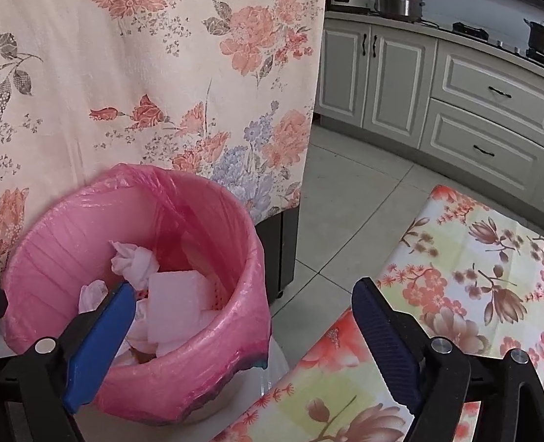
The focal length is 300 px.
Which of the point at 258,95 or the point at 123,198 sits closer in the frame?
the point at 123,198

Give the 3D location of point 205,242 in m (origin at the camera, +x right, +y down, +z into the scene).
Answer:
(-0.077, 0.026, 0.349)

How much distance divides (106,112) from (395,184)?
1.447 m

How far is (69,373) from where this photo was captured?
60mm

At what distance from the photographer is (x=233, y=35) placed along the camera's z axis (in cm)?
37.2

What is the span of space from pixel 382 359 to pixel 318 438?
15.1 centimetres

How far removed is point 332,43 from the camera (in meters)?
1.540

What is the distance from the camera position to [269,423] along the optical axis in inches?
7.62

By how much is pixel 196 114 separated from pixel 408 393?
1.280 ft

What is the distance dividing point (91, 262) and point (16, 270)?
0.121m

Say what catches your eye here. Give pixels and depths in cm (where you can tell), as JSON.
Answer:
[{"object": "flowered cover", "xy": [488, 298], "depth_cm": 26.4}, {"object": "pot", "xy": [542, 38]}, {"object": "bin", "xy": [56, 253], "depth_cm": 26.9}]

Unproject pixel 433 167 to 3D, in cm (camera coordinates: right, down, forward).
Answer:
(93.4, -29.2, 154.7)

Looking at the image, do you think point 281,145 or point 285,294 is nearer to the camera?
point 281,145

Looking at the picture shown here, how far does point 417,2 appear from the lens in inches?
49.09

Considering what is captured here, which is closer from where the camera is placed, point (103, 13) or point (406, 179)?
point (103, 13)

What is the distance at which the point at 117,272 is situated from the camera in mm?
333

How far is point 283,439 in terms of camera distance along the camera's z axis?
183 mm

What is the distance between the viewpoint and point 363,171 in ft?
5.158
